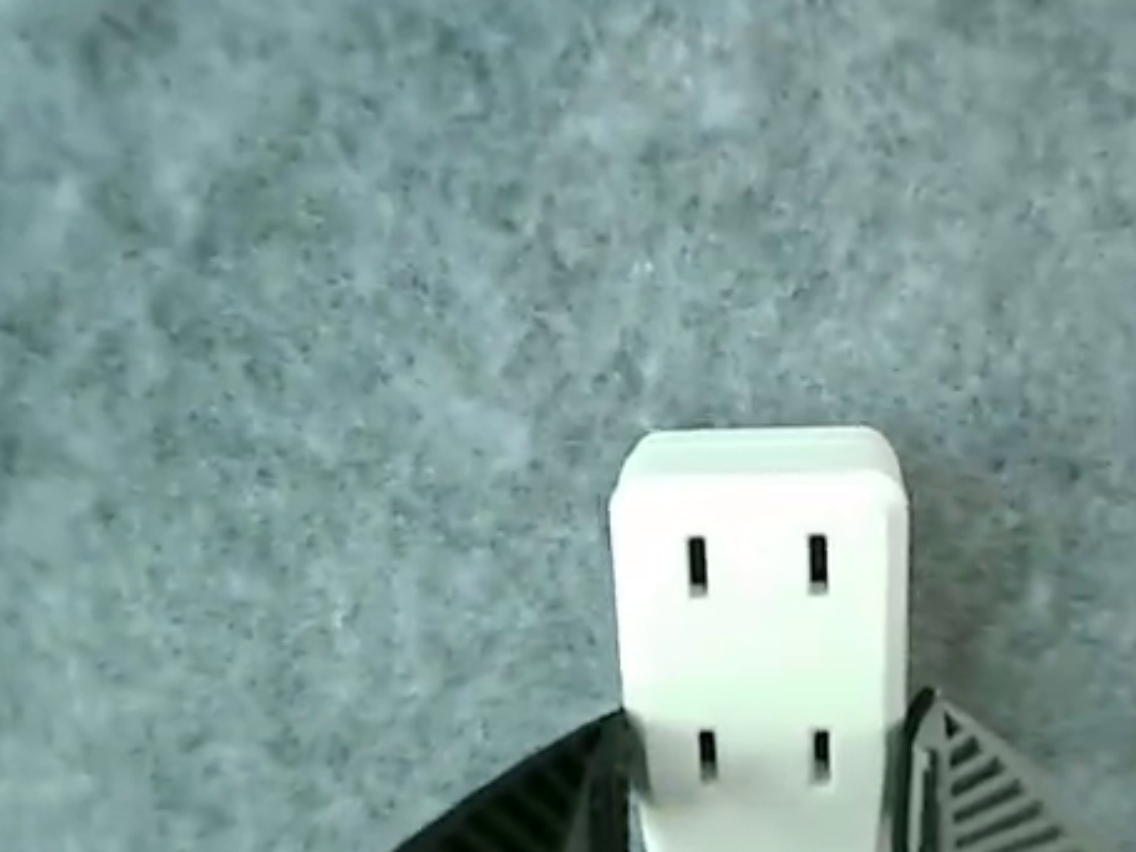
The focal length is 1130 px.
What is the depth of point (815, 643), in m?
0.121
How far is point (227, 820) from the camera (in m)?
0.171
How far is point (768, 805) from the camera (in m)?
0.131
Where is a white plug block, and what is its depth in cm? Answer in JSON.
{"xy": [758, 536], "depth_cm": 11.9}
